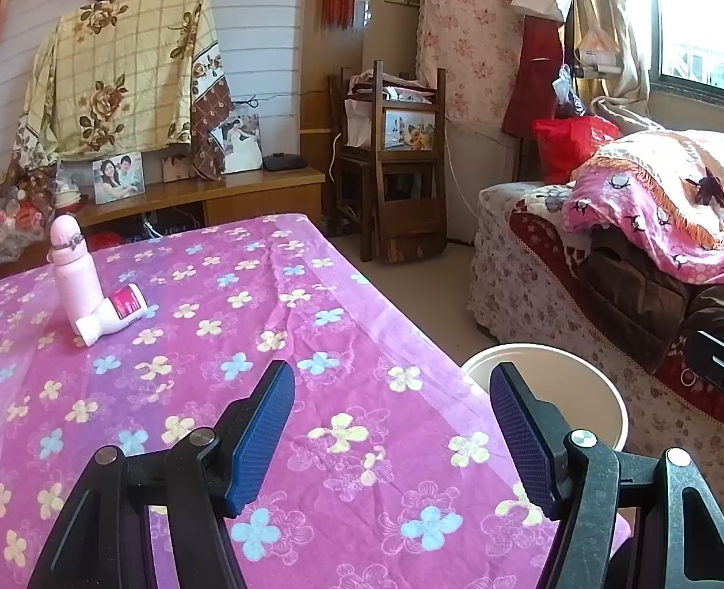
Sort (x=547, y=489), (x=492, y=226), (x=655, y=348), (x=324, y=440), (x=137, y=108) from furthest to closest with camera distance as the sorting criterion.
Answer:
(x=137, y=108) → (x=492, y=226) → (x=655, y=348) → (x=324, y=440) → (x=547, y=489)

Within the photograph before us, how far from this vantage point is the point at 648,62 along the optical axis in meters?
1.00

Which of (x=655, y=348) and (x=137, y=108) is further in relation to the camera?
(x=137, y=108)

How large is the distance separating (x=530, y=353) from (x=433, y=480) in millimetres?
357

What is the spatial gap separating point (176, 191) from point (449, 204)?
51.00 inches

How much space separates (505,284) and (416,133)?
2.928ft

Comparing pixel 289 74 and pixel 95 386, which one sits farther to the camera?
pixel 289 74

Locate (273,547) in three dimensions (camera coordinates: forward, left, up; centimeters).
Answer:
(20.1, 6.7, -18.0)

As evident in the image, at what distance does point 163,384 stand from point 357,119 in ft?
4.96

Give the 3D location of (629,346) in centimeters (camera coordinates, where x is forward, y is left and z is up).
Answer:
(55.7, -53.2, -10.9)

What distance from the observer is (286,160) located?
164.4 centimetres

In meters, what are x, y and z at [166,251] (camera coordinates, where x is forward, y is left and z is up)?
(0.667, 0.417, 0.086)

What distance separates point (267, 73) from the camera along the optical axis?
4.846ft

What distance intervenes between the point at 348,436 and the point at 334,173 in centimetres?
168.5

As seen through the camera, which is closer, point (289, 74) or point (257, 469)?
point (257, 469)

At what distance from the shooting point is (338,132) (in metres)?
1.70

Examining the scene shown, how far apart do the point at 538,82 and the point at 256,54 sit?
132.2 centimetres

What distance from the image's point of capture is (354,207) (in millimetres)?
1809

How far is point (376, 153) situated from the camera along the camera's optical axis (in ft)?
4.64

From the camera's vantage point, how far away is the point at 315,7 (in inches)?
54.36

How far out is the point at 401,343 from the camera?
416 mm

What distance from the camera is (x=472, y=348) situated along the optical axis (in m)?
1.09

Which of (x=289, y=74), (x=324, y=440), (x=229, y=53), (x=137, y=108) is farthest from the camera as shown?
(x=289, y=74)
